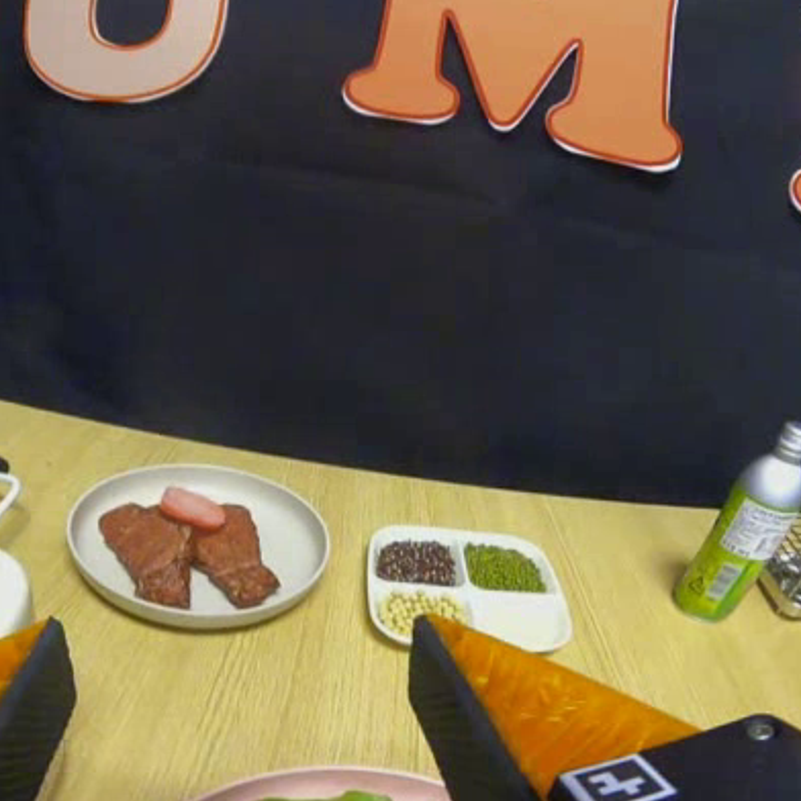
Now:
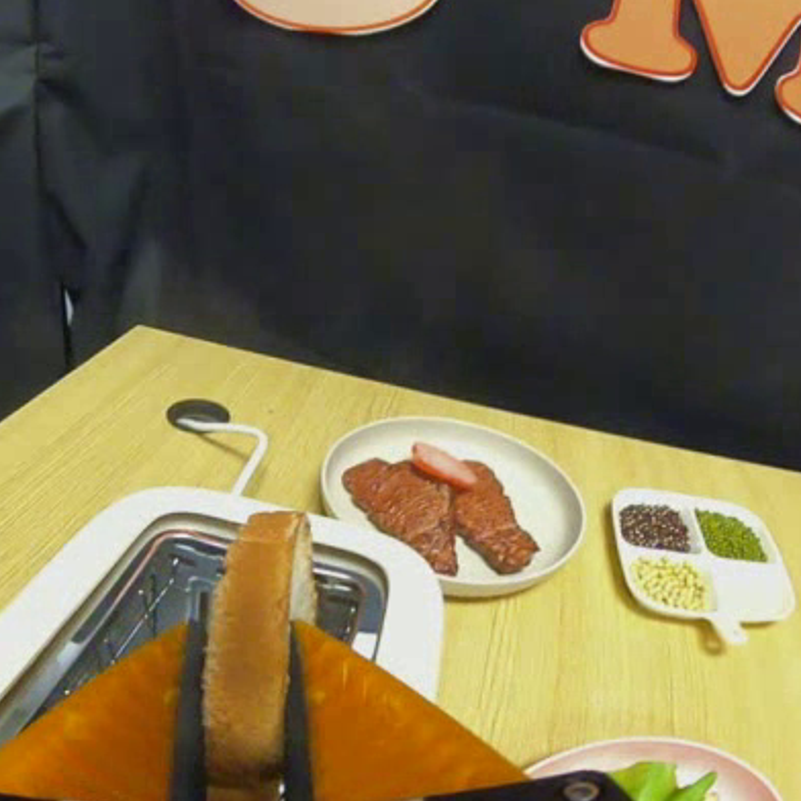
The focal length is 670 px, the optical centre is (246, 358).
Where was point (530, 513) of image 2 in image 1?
[276, 551]
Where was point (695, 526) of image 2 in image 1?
[463, 559]
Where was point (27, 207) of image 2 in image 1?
out of view
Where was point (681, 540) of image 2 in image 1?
[445, 574]
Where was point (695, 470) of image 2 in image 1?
[480, 506]
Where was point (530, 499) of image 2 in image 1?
[279, 538]
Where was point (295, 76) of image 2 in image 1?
[85, 145]
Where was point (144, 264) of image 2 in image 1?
out of view
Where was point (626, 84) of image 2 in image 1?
[389, 131]
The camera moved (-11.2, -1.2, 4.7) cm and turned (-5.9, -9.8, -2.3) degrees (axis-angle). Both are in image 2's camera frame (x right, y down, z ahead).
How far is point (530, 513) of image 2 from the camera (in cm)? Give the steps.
Match in image 1: (276, 551)
Lens distortion: too large to triangulate
Estimated depth: about 48.8 cm
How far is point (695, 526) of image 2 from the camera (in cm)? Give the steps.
Match in image 1: (463, 559)
Lens distortion: too large to triangulate
Estimated depth: about 45.5 cm
